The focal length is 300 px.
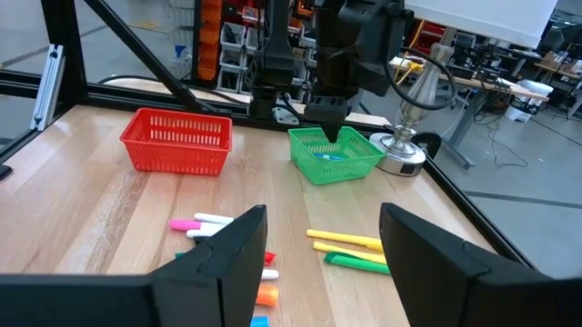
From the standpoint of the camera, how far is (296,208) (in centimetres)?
44.2

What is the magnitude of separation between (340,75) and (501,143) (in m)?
3.941

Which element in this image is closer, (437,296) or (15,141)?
(437,296)

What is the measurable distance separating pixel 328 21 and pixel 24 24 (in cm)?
404.1

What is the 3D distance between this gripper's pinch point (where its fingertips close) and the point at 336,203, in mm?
372

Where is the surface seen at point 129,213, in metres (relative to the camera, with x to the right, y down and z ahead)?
(-0.203, 0.061, 0.364)

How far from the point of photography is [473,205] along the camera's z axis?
0.528 m

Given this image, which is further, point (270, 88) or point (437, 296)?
point (270, 88)

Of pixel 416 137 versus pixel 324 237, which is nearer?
pixel 324 237

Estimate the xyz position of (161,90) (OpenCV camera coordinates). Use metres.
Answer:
(-0.295, -0.170, 0.660)

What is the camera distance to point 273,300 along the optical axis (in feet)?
0.976

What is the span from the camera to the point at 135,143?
40.2cm

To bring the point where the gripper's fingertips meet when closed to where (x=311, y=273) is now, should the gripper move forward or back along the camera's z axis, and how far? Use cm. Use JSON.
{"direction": "forward", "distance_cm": 23.8}

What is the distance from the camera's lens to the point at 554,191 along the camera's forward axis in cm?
272.1

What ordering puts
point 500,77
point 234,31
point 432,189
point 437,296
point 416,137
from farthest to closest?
point 500,77 → point 234,31 → point 416,137 → point 432,189 → point 437,296

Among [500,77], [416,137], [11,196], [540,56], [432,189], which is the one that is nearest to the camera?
[11,196]

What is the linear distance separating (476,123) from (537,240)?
7.473 feet

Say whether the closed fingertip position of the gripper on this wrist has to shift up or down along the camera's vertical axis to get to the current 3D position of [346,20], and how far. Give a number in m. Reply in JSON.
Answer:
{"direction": "up", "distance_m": 0.188}

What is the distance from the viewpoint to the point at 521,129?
13.497 feet

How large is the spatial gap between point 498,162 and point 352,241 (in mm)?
3346

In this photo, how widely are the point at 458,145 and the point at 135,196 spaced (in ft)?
11.013

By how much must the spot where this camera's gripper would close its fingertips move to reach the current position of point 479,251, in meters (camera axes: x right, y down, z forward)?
(0.034, 0.002, -0.040)

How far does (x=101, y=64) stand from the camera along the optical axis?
8.927ft

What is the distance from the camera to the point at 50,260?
29.3 centimetres

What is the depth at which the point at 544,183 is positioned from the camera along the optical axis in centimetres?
281.1

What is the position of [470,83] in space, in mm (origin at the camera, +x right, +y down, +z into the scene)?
(1422, -657, 2321)

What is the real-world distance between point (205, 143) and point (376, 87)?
0.308 metres
